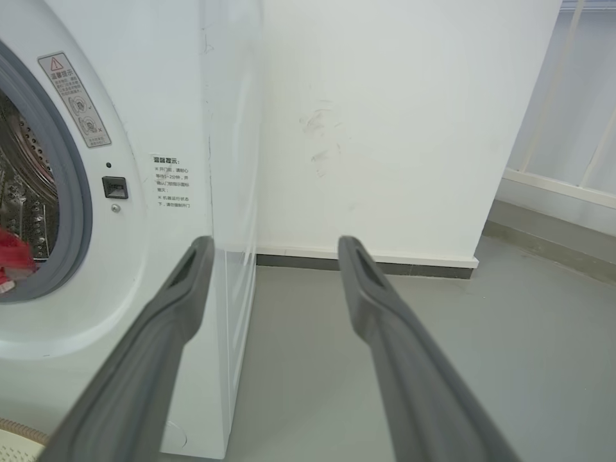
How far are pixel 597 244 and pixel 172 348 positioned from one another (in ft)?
5.242

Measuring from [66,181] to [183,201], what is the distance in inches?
4.95

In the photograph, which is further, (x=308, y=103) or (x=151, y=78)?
(x=308, y=103)

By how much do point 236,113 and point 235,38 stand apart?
0.082 m

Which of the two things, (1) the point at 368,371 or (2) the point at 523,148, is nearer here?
(1) the point at 368,371

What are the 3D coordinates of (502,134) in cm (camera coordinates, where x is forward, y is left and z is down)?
(88.4, -51.3, -25.6)

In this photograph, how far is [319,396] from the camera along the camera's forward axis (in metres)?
0.652

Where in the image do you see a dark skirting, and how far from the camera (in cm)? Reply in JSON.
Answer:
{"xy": [427, 271], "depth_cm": 105.4}

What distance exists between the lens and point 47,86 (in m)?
0.250

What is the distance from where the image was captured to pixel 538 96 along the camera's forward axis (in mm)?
1320

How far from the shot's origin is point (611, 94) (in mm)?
1196

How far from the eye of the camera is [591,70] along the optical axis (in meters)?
1.208

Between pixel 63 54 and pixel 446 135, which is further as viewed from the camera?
pixel 446 135

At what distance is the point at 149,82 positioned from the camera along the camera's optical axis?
0.777 feet

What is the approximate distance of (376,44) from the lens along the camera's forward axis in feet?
2.573

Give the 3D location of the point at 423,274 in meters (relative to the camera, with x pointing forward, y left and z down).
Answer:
(1.058, -0.366, 0.138)

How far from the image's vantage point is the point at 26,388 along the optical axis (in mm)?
410

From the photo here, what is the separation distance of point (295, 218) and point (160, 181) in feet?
2.342
